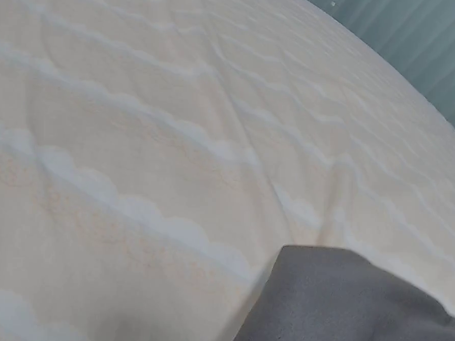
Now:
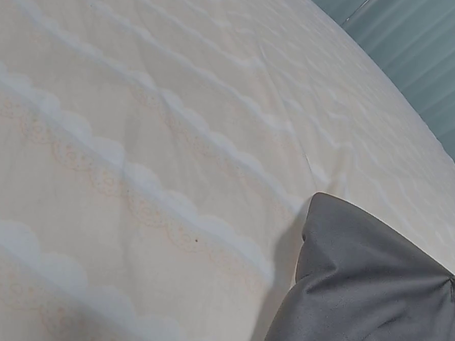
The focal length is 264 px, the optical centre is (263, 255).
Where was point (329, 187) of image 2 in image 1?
[320, 232]
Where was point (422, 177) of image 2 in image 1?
[440, 173]
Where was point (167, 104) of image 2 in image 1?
[52, 170]
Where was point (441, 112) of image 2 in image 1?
[447, 90]
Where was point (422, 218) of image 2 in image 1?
[448, 230]
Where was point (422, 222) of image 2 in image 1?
[448, 235]
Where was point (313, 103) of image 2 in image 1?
[293, 107]
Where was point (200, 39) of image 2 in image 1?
[123, 53]
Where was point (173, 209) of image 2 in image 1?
out of view
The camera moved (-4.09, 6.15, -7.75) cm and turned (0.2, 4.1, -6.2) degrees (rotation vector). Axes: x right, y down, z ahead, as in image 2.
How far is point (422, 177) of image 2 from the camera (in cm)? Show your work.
In image 1: (440, 173)
Lens distortion: too large to triangulate
Estimated depth ≈ 57.4 cm
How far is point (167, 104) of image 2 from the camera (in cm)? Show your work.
In image 1: (52, 170)
Lens distortion: too large to triangulate
Estimated depth ≈ 18.5 cm
